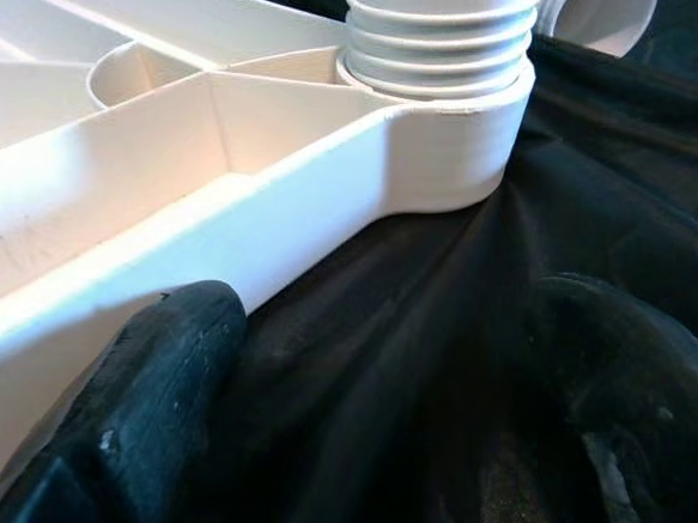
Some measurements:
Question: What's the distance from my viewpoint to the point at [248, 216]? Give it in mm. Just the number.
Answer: 96

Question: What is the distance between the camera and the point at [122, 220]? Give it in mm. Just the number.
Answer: 133

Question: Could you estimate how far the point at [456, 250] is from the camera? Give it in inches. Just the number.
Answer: 5.1

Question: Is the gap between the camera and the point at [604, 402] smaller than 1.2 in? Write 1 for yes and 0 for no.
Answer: 0

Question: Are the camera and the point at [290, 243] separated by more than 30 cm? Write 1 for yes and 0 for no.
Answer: 0

